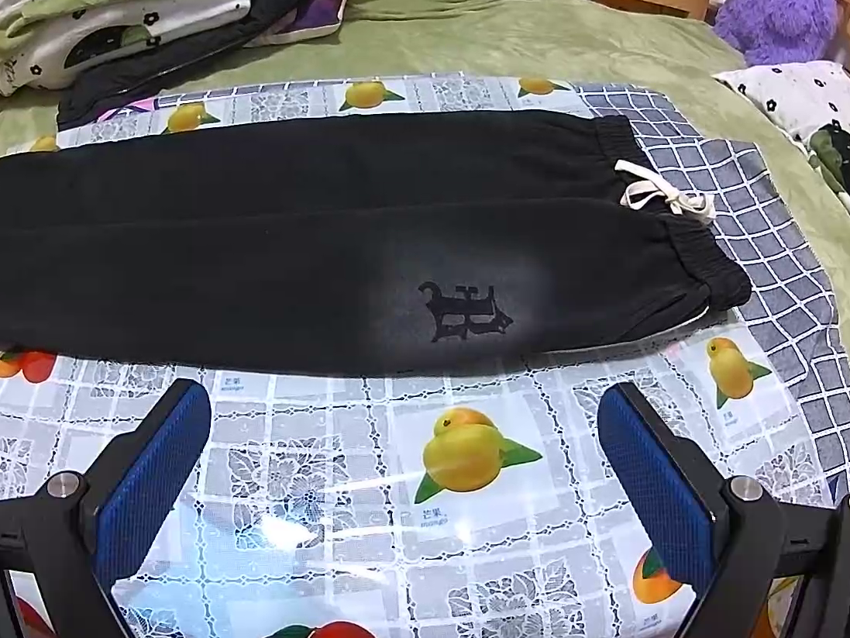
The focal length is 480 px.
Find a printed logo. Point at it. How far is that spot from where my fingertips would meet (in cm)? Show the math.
Where the fingertips would meet: pixel (408, 383), depth ≈ 12.9 cm
Printed logo: pixel (464, 313), depth ≈ 36.3 cm
Forward = object depth - fingertip depth = 36.3 - 12.9 = 23.4 cm
Right of the fingertips ≈ 4.5 cm
Down from the fingertips ≈ 1.1 cm
Straight-line distance = √(forward² + right² + down²) = √(23.4² + 4.5² + 1.1²) = 23.9 cm
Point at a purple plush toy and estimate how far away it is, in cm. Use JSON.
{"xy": [774, 3], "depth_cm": 79.6}
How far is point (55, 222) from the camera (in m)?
0.44
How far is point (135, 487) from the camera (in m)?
0.07
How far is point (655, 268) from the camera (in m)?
0.40
